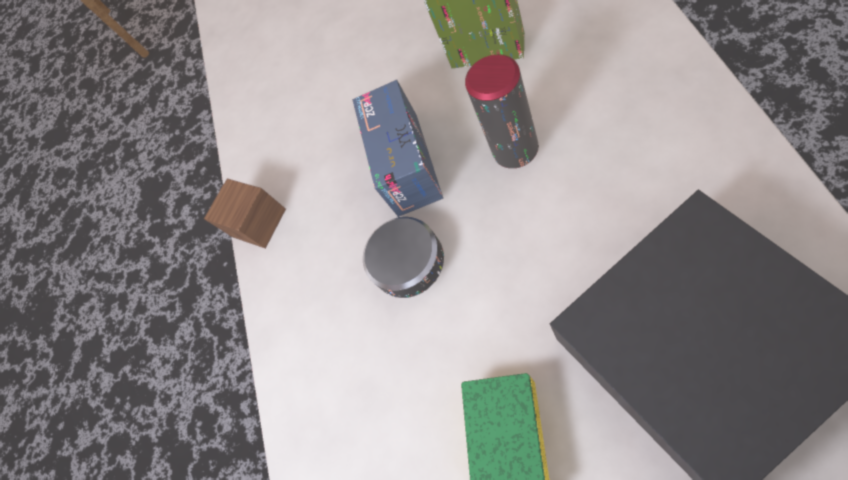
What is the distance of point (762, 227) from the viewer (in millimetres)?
527

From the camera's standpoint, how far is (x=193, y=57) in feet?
6.21

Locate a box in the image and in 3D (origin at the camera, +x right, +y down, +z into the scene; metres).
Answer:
(396, 149), at (-0.030, -0.097, 0.609)

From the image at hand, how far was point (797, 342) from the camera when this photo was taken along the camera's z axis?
42.9 centimetres

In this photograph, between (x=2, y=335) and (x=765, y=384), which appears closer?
(x=765, y=384)

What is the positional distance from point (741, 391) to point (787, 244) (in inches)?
6.59

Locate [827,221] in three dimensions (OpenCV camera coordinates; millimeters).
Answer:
(365, -17, 512)

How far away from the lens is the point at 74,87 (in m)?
2.04

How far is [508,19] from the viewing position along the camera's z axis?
638 mm

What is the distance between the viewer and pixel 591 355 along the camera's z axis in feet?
1.55

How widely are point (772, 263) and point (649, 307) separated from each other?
0.10 metres

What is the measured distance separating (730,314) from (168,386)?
4.342ft

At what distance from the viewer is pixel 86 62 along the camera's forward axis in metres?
2.08

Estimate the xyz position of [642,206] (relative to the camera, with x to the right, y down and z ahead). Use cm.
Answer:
(22.1, -3.4, 57.2)

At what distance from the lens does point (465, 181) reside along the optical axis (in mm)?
650

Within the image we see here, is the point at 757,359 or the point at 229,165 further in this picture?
the point at 229,165

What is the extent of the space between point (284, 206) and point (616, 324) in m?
0.43

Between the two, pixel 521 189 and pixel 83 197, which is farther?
pixel 83 197
